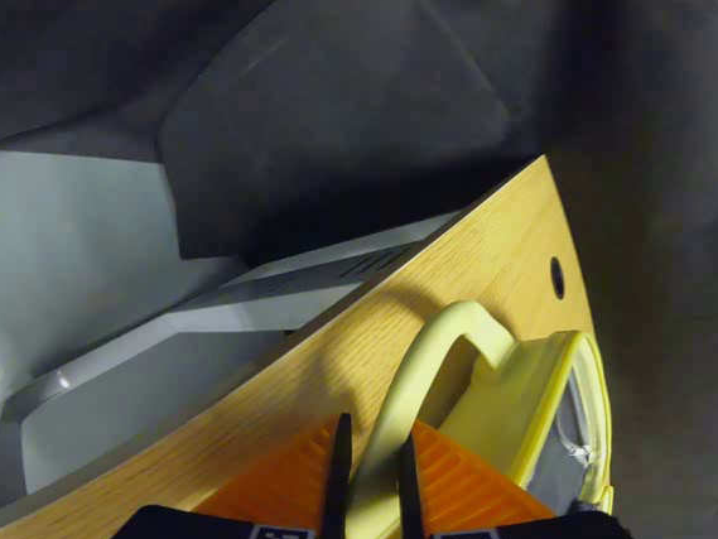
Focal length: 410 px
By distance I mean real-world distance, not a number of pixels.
The vector from the spot at x=714, y=196 to the spot at x=711, y=219 has a length of 3.6 centimeters.
From the camera's viewpoint, the closer of the spot at x=547, y=332 and the spot at x=106, y=237 is the spot at x=547, y=332.
Between the spot at x=374, y=167 and the spot at x=711, y=219, the greater distance from the camera belongs to the spot at x=374, y=167.
The spot at x=714, y=196 appears at a camera distance of 35.5 centimeters.
The z-distance from the camera to the spot at x=658, y=186 is 41.0 centimeters.
Looking through the camera, the spot at x=557, y=393 is about 16.4 centimeters away.
